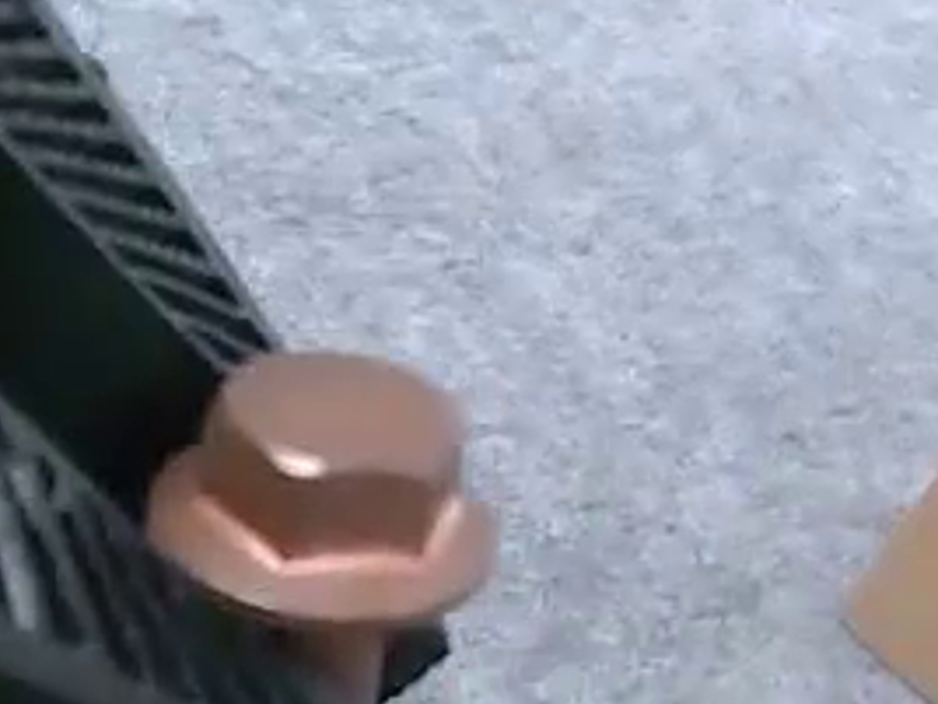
Query: I'd like to know the width of the copper threaded bolt at (320, 513). (Unit: cm) Roughly is fine. Digits only.
Result: 2
